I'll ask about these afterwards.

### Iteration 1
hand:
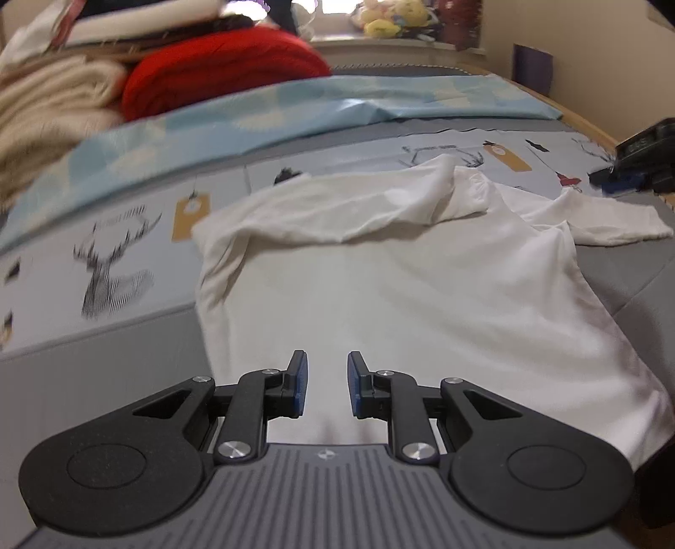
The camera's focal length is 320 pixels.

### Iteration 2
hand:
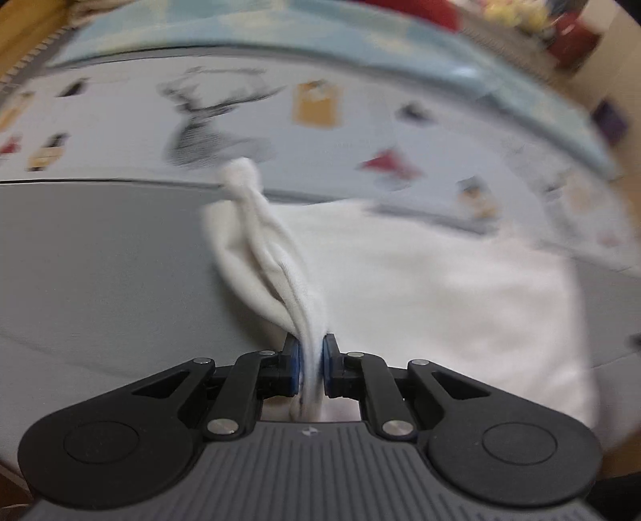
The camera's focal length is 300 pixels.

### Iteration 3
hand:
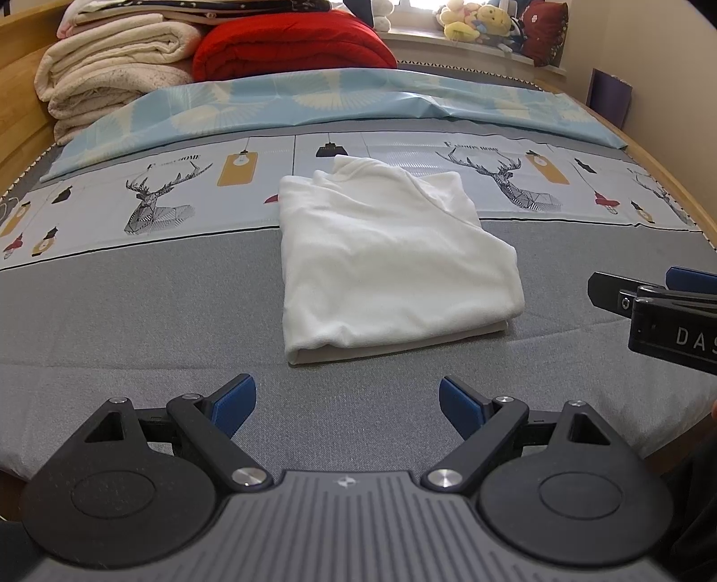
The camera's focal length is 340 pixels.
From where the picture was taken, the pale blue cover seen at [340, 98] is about 71 centimeters away.
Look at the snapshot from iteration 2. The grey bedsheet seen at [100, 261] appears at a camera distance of 24 centimeters.
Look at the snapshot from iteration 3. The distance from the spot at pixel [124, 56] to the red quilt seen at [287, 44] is 51 centimeters.
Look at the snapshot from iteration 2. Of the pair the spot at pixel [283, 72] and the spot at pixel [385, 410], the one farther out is the spot at pixel [283, 72].
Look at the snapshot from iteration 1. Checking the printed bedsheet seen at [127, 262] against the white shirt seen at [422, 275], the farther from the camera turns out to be the printed bedsheet.
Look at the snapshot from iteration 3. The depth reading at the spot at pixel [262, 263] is 38 centimeters.
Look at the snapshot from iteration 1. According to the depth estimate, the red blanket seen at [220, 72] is 62 centimeters from the camera.
